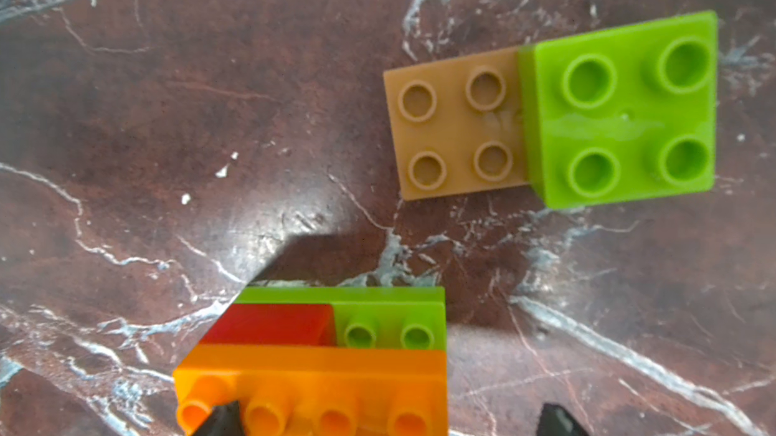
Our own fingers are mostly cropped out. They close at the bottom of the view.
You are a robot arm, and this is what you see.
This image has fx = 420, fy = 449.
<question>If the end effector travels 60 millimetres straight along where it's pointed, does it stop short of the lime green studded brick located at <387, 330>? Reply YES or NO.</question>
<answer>NO.</answer>
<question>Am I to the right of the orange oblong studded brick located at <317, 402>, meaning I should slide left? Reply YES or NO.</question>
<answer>YES.</answer>
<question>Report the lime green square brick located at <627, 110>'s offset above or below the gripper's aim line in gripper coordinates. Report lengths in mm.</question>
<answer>Shift 64 millimetres up.</answer>
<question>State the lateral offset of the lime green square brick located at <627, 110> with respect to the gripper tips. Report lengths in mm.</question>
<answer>Right 45 millimetres.</answer>
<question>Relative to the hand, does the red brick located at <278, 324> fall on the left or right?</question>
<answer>Left.</answer>
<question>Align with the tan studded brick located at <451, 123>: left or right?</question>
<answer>Right.</answer>
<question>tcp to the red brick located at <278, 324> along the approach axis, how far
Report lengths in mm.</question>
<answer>22 millimetres.</answer>
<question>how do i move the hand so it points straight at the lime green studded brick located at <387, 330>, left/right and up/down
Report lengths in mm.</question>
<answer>Left 1 millimetre; up 1 millimetre.</answer>
